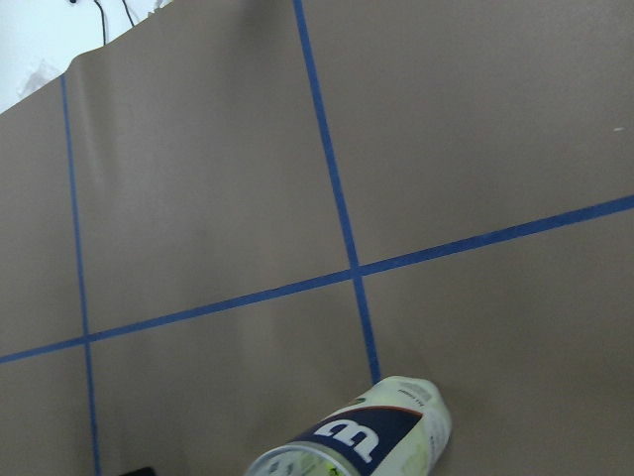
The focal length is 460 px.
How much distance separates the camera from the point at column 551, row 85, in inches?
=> 15.0 inches
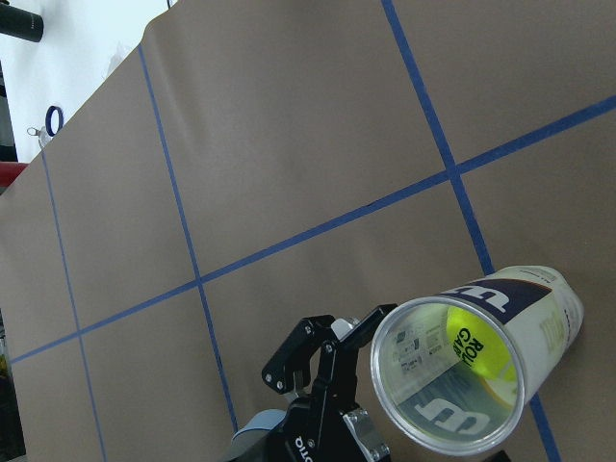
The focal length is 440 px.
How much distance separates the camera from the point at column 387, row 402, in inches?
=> 10.3 inches
